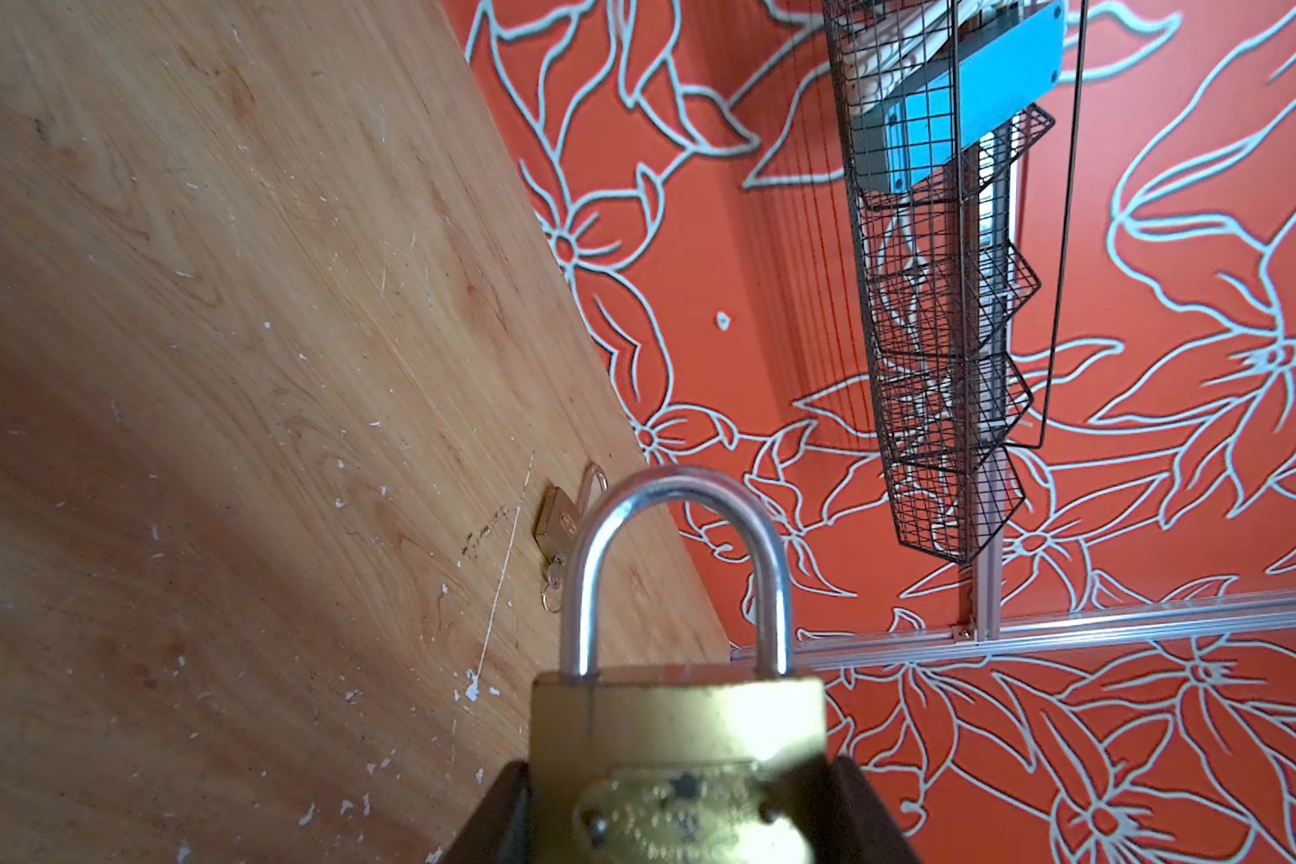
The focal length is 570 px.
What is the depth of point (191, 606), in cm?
20.0
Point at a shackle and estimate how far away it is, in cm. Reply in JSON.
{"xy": [662, 484], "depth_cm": 9.9}
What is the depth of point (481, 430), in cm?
38.2
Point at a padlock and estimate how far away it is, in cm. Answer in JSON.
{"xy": [679, 757], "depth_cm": 8.3}
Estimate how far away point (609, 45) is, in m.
0.461
